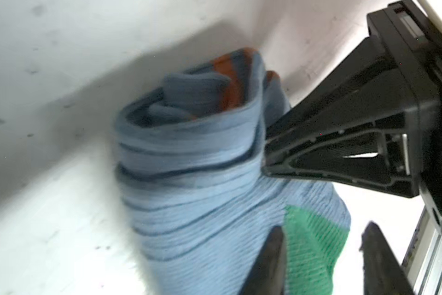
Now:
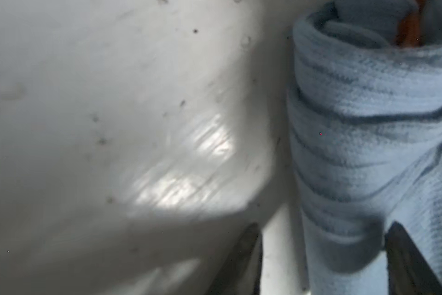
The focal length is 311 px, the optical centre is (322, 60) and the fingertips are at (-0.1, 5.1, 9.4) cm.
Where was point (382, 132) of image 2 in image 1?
[170, 183]
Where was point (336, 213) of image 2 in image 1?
[152, 245]
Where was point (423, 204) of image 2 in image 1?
[256, 230]
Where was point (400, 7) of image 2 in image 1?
[209, 85]
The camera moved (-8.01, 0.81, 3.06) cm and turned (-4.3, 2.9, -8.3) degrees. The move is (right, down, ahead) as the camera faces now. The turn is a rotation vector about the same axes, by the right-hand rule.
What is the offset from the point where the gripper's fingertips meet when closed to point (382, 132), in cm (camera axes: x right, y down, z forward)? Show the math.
Same point in image 1: (170, 183)
Lens distortion: small
With the camera's turn undone = (170, 183) rotated by (4.3, -2.9, 8.3) degrees = (139, 136)
Disparity in x = 139 - 382 = -243 px
Pixels from centre = 139 - 322 = -183 px
Depth = (focal length * move right - pixels from centre * move ahead) / disparity = (311 * (-8.01) - (-183) * 3.06) / (-243) = (-2491.11 - (-559.98)) / (-243) = -1931.13 / (-243) = 7.9 cm
Right of the camera = (x - centre x) * depth / focal length = (382 - 322) * 7.9 / 311 = 1.5 cm
Down from the camera = (y - centre y) * depth / focal length = (132 - 60) * 7.9 / 311 = 1.8 cm
Offset = (right, down, depth) - fingertips = (1.5, 1.8, 7.9) - (-0.1, 5.1, 9.4) = (1.6, -3.3, -1.5) cm
If I closed now, would that point be between the fingertips? no
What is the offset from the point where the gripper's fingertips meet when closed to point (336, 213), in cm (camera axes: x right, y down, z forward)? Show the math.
Same point in image 1: (152, 245)
Lens distortion: small
With the camera's turn undone = (152, 245) rotated by (4.3, -2.9, 8.3) degrees = (115, 193)
Disparity in x = 115 - 336 = -221 px
Pixels from centre = 115 - 322 = -207 px
Depth = (focal length * move right - pixels from centre * move ahead) / disparity = (311 * (-8.01) - (-207) * 3.06) / (-221) = (-2491.11 - (-633.42)) / (-221) = -1857.69 / (-221) = 8.4 cm
Right of the camera ≈ 0.4 cm
Down from the camera ≈ 3.9 cm
Offset = (right, down, depth) - fingertips = (0.4, 3.9, 8.4) - (-0.1, 5.1, 9.4) = (0.5, -1.2, -1.0) cm
If I closed now, would that point be between the fingertips? maybe
